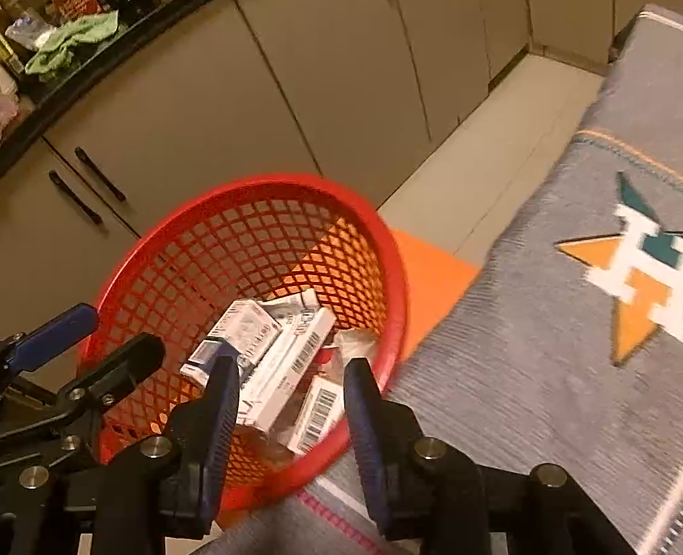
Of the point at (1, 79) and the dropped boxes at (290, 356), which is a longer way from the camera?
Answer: point at (1, 79)
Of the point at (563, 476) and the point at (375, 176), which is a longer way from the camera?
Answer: point at (375, 176)
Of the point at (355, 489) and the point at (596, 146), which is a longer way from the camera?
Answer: point at (596, 146)
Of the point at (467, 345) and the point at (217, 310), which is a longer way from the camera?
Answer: point at (217, 310)
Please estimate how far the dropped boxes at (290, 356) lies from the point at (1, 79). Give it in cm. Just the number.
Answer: 78.9
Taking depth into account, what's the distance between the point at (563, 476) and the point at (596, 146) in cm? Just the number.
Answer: 20.8
